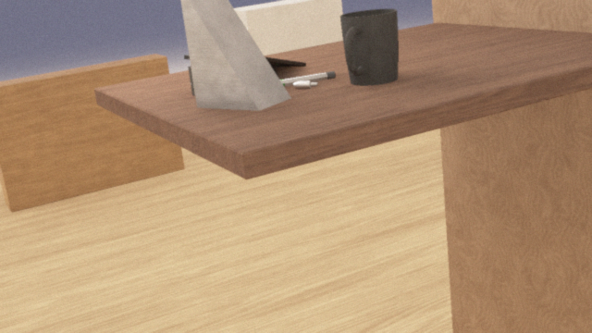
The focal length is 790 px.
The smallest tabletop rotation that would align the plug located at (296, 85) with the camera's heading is 74 degrees.
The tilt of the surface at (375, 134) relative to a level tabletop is 90 degrees.
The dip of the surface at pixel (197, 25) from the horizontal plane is 89 degrees.
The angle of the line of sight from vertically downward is 74 degrees.
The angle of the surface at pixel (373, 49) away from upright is 4 degrees.
